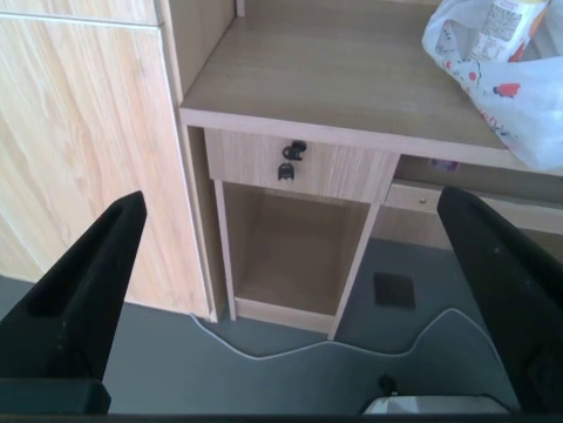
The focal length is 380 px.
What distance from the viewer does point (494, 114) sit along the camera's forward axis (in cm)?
50.0

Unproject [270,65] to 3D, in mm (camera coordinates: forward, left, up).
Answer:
(607, 19, 228)

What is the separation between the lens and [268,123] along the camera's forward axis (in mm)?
518

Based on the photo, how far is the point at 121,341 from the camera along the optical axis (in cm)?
97.5

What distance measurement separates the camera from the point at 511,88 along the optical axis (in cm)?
46.1

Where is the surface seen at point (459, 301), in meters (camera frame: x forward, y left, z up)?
(1.110, -0.498, -0.256)

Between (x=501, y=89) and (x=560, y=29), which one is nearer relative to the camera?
(x=501, y=89)

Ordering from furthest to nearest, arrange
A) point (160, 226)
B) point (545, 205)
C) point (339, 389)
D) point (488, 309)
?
1. point (339, 389)
2. point (160, 226)
3. point (545, 205)
4. point (488, 309)

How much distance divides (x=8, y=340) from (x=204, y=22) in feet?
1.908

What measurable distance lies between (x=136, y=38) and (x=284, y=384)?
2.711ft

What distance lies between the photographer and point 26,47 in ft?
1.554

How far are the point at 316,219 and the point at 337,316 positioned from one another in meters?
0.308

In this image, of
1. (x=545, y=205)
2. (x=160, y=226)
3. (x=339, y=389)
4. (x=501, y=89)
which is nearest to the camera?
(x=501, y=89)

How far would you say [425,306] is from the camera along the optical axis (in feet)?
3.591

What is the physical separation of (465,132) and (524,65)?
0.334 feet

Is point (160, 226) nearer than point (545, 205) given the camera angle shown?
No

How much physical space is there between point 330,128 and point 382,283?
73.3 cm

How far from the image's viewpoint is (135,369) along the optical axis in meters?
0.933

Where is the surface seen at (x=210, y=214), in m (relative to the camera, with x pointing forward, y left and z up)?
(0.740, 0.140, -0.008)

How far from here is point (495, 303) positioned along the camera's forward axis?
103 mm

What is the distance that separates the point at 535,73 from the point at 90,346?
510mm

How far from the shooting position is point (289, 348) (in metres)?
0.999

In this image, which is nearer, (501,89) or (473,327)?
(501,89)
